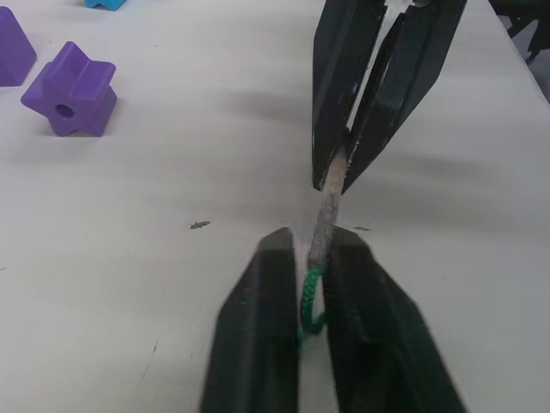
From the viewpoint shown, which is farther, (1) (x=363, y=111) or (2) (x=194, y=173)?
(2) (x=194, y=173)

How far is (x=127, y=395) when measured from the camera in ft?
0.30

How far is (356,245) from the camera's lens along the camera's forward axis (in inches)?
3.15

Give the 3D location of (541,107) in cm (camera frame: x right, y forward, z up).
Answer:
(13.6, 17.0, 5.0)

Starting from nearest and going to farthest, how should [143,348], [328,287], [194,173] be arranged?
[328,287], [143,348], [194,173]

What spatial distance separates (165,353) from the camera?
98 mm

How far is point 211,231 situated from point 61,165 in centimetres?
7.8

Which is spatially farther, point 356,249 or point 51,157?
point 51,157

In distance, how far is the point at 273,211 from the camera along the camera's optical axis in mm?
128

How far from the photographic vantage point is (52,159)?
0.487 feet

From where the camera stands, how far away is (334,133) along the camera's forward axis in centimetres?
8.9

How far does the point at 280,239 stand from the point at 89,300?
6.8 centimetres

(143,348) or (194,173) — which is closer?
(143,348)

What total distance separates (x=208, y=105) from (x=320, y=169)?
0.311 ft

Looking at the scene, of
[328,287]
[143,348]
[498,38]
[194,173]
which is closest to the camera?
[328,287]

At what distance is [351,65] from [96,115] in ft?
0.39

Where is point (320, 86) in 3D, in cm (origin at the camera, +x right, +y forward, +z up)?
(1.2, 8.8, 3.1)

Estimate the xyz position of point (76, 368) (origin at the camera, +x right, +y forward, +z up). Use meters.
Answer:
(-0.057, 0.096, -0.047)

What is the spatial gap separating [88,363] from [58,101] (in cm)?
10.6

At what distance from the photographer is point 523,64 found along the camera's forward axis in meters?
0.20

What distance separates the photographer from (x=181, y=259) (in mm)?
116

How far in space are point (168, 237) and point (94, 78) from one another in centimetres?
8.4

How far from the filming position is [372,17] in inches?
3.24
